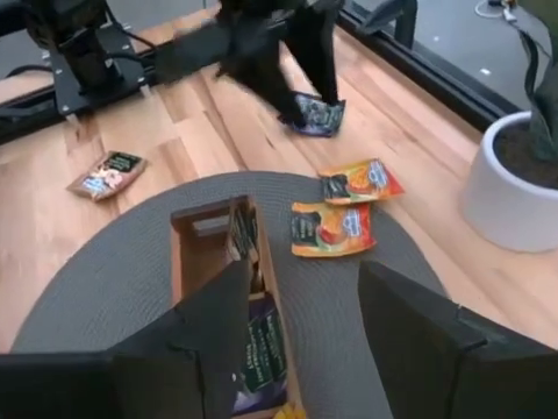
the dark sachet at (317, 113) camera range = 45 centimetres
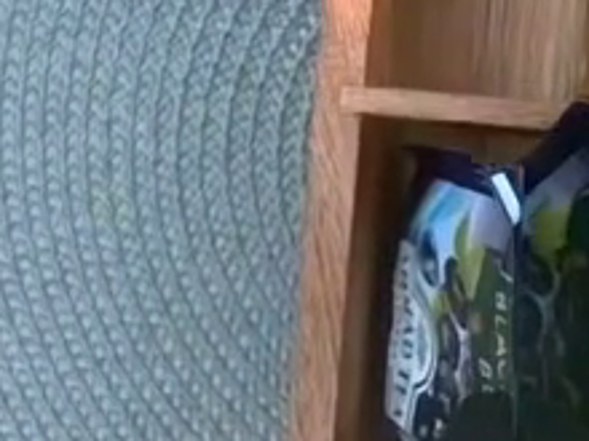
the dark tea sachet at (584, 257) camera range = 11 centimetres
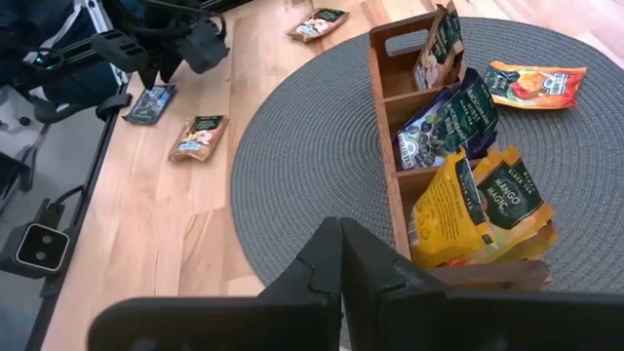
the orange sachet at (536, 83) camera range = 28 centimetres
